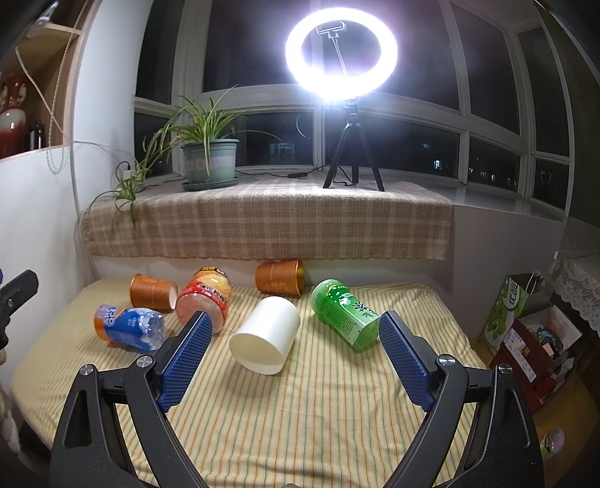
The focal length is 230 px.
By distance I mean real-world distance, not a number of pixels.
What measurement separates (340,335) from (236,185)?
1.374 ft

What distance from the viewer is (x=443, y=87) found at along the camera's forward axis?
0.91 m

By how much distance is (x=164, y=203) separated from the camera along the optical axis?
1.401 feet

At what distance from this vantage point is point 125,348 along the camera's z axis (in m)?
0.28

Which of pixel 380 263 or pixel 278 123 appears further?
pixel 278 123

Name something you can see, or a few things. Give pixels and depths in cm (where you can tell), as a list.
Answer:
- green cup (345,315): 31.9 cm
- green bag (506,312)
- red cup (204,300): 32.0 cm
- window ledge (262,221)
- potted plant (209,161)
- white cup (266,340): 25.1 cm

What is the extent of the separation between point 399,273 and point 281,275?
26.7 centimetres

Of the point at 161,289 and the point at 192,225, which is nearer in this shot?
the point at 161,289

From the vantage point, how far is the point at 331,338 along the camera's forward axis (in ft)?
1.12

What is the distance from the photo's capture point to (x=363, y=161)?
112.5cm

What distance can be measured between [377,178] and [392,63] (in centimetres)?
27.8

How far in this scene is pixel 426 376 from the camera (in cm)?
6.4

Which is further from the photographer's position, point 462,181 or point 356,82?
point 462,181

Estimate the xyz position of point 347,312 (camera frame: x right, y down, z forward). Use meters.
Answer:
(0.073, 0.090, 0.320)

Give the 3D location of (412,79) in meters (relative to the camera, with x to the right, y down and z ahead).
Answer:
(0.664, -0.968, 0.925)

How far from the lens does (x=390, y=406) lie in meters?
0.22

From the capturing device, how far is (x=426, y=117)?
0.98m

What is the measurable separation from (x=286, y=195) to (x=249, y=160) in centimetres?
87.0
